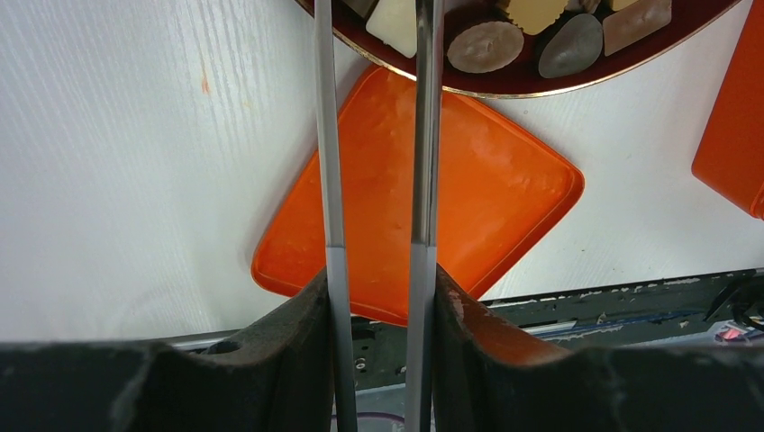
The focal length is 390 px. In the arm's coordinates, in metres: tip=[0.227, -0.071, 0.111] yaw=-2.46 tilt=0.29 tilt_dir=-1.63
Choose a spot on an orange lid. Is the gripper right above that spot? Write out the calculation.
Orange lid: at (510, 191)
Where the gripper would land: (382, 265)
Error right in the picture ≈ 0.111 m
Error up in the picture ≈ -0.050 m (measured in the arm's xy plane; from this camera angle, the point appears above the landing spot)
Picture right, in the arm's axes = (cos(yaw), sin(yaw)) = (cos(-2.46), sin(-2.46)) = (-0.777, -0.630)
Picture up, in the arm's axes = (-sin(yaw), cos(yaw)) = (0.630, -0.777)
Move = error right · picture right + error up · picture up = 0.111 · (-0.777, -0.630) + (-0.050) · (0.630, -0.777) = (-0.118, -0.031) m
Target = tip + move = (0.227, -0.071) + (-0.118, -0.031) = (0.109, -0.102) m
Length of the move = √((-0.118)² + (-0.031)²) = 0.122 m
Lined up (within 0.02 m)? 0.122 ≥ 0.02, so no
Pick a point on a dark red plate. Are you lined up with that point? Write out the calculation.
Dark red plate: at (515, 81)
Where the gripper would land: (382, 265)
Error right in the picture ≈ 0.087 m
Error up in the picture ≈ 0.038 m
Picture right, in the arm's axes = (cos(yaw), sin(yaw)) = (cos(-2.46), sin(-2.46)) = (-0.777, -0.630)
Picture up, in the arm's axes = (-sin(yaw), cos(yaw)) = (0.630, -0.777)
Move = error right · picture right + error up · picture up = 0.087 · (-0.777, -0.630) + 0.038 · (0.630, -0.777) = (-0.044, -0.084) m
Target = tip + move = (0.227, -0.071) + (-0.044, -0.084) = (0.183, -0.155) m
Length of the move = √((-0.044)² + (-0.084)²) = 0.095 m
Lined up (within 0.02 m)? 0.095 ≥ 0.02, so no
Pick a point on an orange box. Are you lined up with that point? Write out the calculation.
Orange box: at (728, 166)
Where the gripper would land: (382, 265)
Error right in the picture ≈ 0.263 m
Error up in the picture ≈ -0.034 m (measured in the arm's xy plane; from this camera angle, the point appears above the landing spot)
Picture right, in the arm's axes = (cos(yaw), sin(yaw)) = (cos(-2.46), sin(-2.46)) = (-0.777, -0.630)
Picture up, in the arm's axes = (-sin(yaw), cos(yaw)) = (0.630, -0.777)
Move = error right · picture right + error up · picture up = 0.263 · (-0.777, -0.630) + (-0.034) · (0.630, -0.777) = (-0.226, -0.139) m
Target = tip + move = (0.227, -0.071) + (-0.226, -0.139) = (0.001, -0.210) m
Length of the move = √((-0.226)² + (-0.139)²) = 0.265 m
Lined up (within 0.02 m)? 0.265 ≥ 0.02, so no
